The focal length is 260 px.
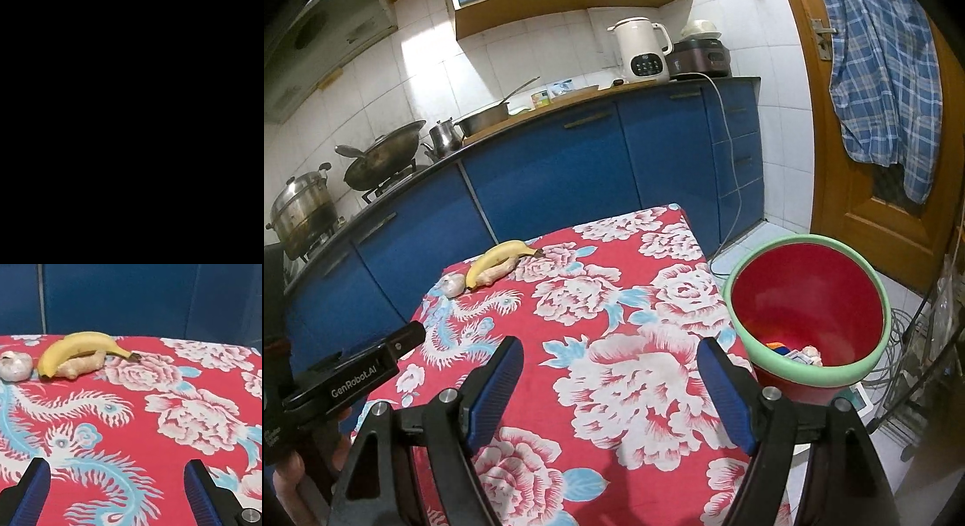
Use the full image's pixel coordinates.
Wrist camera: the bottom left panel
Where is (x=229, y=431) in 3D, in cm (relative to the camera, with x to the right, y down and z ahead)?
(12.8, 4.7, 32.1)

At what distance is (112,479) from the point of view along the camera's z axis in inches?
10.10

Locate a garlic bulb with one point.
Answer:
(14, 366)

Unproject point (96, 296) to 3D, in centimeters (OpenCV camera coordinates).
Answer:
(-8.4, -24.5, 62.1)

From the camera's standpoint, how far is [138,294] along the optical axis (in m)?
0.681

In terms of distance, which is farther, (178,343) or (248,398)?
(178,343)

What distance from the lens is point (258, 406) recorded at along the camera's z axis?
0.364m

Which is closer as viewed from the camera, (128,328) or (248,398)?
(248,398)

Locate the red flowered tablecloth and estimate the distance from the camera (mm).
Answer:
(168,401), 358 mm

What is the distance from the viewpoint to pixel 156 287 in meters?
0.696

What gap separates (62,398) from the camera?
13.68 inches

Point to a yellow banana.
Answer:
(79, 348)

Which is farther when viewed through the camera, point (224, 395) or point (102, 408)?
point (224, 395)

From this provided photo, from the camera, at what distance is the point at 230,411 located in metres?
0.351

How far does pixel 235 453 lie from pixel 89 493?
0.175 metres

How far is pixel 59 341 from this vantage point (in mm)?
397

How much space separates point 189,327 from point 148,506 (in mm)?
738

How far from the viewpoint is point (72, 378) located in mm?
373

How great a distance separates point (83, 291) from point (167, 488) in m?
0.507

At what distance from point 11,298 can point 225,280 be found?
0.698 metres
